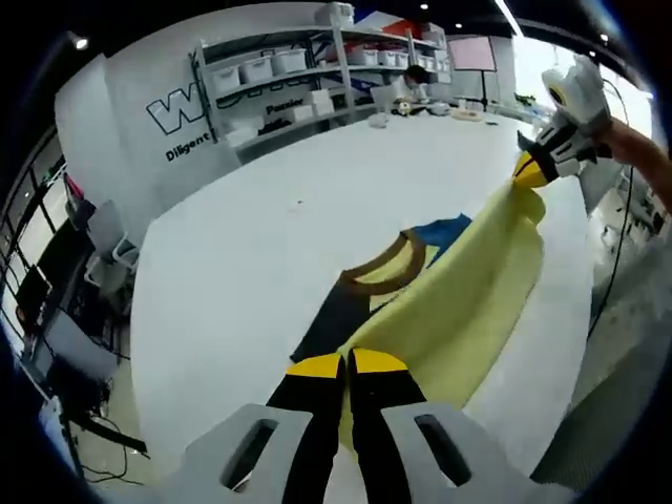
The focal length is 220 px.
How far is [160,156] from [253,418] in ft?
8.62

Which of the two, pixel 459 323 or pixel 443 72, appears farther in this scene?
pixel 443 72

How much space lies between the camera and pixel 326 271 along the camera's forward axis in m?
0.32

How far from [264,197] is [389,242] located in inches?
14.71

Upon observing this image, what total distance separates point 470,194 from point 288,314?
1.364 feet

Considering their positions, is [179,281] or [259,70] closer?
[179,281]

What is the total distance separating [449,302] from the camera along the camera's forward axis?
0.16 meters

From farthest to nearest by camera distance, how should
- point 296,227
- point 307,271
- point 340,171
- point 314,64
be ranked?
point 314,64 > point 340,171 > point 296,227 > point 307,271

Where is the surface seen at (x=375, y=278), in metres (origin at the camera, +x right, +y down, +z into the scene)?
(0.044, 0.035, 0.287)

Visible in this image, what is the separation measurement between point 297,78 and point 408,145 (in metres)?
2.52

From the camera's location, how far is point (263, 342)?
246 mm

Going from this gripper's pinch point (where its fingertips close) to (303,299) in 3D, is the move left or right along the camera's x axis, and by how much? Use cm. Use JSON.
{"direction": "left", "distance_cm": 4.7}

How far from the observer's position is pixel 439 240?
313 mm

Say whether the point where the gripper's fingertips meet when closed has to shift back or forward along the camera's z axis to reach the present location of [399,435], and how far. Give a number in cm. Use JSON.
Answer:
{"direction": "back", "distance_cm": 7.9}

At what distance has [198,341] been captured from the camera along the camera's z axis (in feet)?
0.84

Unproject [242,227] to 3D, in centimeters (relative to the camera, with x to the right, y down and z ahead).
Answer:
(-22.1, -5.5, 46.1)

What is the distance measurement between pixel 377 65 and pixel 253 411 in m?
3.27

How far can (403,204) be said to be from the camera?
0.41 meters

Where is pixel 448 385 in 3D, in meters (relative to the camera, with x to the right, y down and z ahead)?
(0.095, 0.119, 0.155)

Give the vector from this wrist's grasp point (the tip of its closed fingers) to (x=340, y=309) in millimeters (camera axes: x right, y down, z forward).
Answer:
(2, 18, 138)

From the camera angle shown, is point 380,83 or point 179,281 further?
point 380,83

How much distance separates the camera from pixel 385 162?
589mm

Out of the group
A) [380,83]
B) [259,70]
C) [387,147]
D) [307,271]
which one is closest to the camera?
[307,271]

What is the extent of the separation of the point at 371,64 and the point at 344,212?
291.8cm

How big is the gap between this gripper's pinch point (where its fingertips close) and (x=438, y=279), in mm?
80

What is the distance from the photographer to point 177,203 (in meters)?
0.81

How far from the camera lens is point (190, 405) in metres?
0.18
